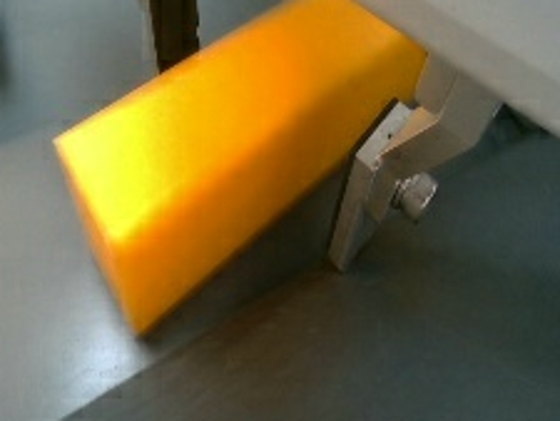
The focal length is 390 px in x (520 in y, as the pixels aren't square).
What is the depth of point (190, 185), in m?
0.101
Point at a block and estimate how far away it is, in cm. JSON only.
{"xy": [172, 178], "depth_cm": 10.1}
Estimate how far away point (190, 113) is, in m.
0.109
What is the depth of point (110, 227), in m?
0.093
